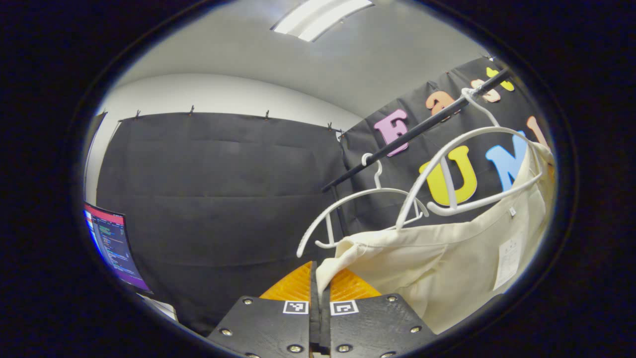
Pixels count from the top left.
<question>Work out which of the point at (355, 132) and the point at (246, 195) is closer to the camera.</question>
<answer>the point at (246, 195)</answer>
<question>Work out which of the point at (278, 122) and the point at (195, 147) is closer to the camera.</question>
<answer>the point at (195, 147)</answer>
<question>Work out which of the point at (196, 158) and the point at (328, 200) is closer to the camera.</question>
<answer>the point at (196, 158)</answer>
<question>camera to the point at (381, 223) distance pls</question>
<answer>818 mm</answer>
